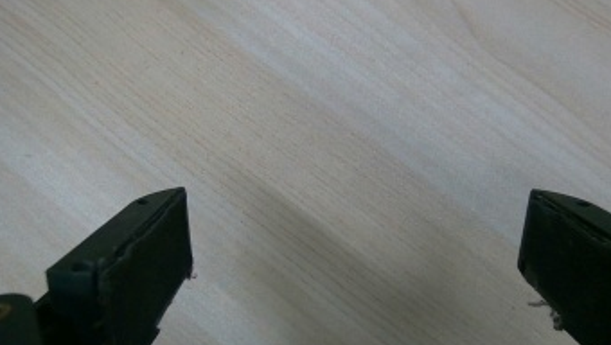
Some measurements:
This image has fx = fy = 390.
The camera is separated from pixel (x=191, y=286) by 0.124 metres.
The straight-line distance between pixel (x=11, y=178) and pixel (x=540, y=274) is 0.160 metres.
The range from the camera to pixel (x=426, y=336) is 0.117 metres.
Between pixel (x=540, y=274) and pixel (x=79, y=114), the one closer to the camera is pixel (x=540, y=274).
